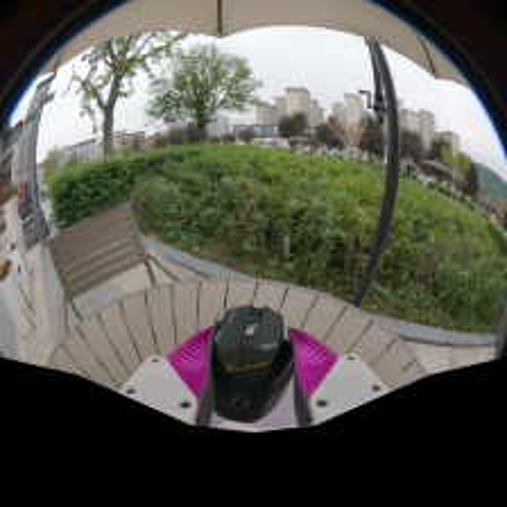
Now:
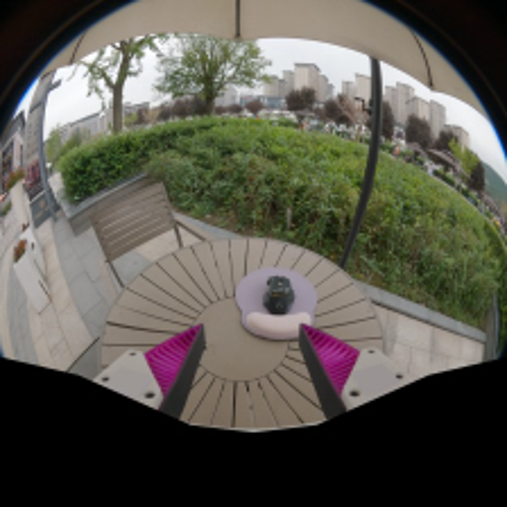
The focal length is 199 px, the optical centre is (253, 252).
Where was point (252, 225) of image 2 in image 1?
[245, 257]
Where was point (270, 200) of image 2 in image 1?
[265, 227]
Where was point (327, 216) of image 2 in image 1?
[331, 241]
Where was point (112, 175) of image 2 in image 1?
[98, 201]
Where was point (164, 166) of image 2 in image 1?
[150, 192]
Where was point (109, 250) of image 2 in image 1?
[69, 285]
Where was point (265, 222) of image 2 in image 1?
[260, 254]
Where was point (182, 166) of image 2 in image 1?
[167, 192]
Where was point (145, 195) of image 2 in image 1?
[110, 220]
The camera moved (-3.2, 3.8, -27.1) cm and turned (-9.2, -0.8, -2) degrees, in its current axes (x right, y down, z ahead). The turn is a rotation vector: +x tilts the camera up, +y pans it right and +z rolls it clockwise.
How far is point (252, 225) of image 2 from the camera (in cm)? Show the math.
Same point in image 1: (245, 257)
Lens distortion: small
Corrected for the turn = (245, 257) rotated by (9.2, 0.8, 2) degrees = (248, 225)
Disparity in x = 248 − 252 = -4 px, too small to triangulate
Depth ≈ 211.8 cm
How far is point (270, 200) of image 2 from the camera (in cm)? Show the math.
Same point in image 1: (265, 227)
Lens distortion: small
Corrected for the turn = (265, 227) rotated by (9.2, 0.8, 2) degrees = (270, 194)
Disparity in y = 194 − 200 = -6 px, too small to triangulate
Depth ≈ 195.3 cm
